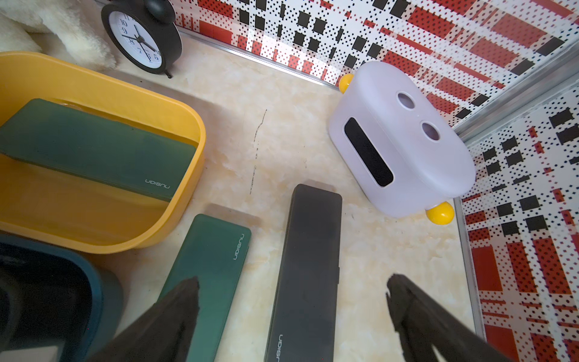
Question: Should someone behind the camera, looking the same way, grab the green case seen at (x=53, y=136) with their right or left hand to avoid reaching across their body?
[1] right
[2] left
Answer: [2]

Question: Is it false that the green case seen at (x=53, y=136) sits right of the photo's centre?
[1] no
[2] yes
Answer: [2]

